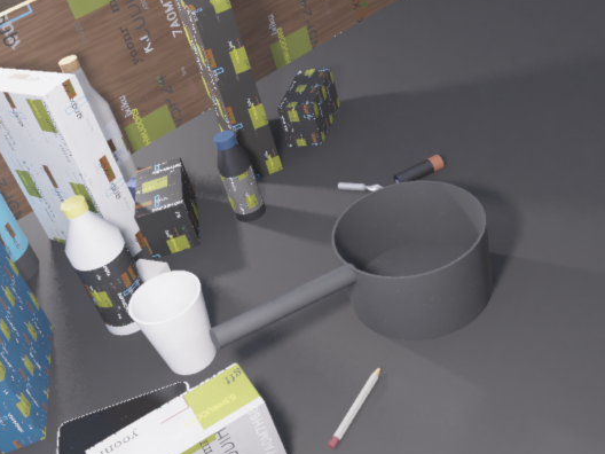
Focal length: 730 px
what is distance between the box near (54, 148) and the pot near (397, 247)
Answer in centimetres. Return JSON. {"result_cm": 47.3}
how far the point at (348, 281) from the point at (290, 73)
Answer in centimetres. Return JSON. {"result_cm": 74.0}
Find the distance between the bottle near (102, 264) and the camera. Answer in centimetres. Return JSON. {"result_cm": 87.3}
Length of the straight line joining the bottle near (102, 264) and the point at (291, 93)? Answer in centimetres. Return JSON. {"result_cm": 47.3}
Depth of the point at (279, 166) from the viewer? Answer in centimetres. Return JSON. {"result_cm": 115.7}
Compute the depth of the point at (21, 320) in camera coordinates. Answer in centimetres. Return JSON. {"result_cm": 88.1}
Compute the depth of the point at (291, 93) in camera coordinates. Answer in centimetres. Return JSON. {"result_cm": 119.5}
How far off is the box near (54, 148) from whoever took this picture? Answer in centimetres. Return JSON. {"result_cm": 96.7}
